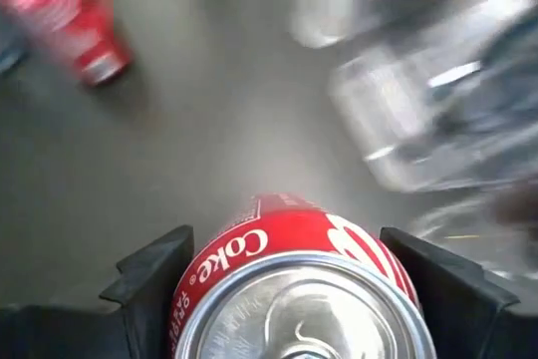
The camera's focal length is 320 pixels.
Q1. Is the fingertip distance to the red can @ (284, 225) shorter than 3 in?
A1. yes

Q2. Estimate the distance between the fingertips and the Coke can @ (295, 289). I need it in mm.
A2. 44 mm

